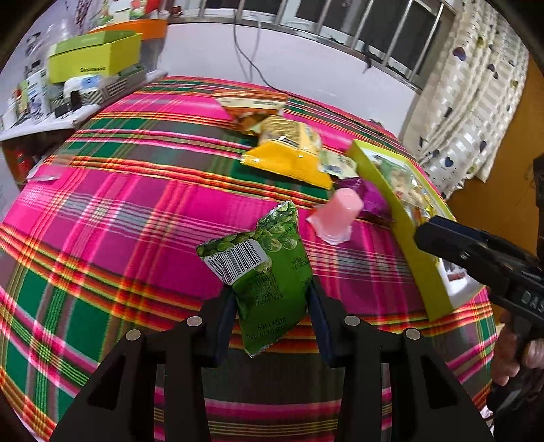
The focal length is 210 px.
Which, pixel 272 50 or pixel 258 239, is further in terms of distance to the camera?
pixel 272 50

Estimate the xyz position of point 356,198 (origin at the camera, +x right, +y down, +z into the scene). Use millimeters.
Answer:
(75, -26, 171)

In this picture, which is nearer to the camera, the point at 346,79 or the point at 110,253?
the point at 110,253

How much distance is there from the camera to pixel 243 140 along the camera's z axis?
266 millimetres

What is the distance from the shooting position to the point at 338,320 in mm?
78

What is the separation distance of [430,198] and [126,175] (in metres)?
0.42

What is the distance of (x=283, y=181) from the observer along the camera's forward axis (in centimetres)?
22.9

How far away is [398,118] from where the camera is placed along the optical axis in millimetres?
673

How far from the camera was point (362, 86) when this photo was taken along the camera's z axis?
60.2 cm

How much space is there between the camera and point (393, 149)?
1.510ft

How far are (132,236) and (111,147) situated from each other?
159 mm

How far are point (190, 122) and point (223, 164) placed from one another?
0.403 feet

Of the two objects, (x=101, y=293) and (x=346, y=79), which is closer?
(x=101, y=293)

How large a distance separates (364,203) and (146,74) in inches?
30.38

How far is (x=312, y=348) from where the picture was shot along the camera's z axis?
0.13 meters

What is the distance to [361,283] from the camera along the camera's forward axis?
170mm

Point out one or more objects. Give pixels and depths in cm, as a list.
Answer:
- cup (340,214): 17.3 cm
- green snack packet (269,265): 10.2 cm

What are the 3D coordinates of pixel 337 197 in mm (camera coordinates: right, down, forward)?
(58, -27, 173)
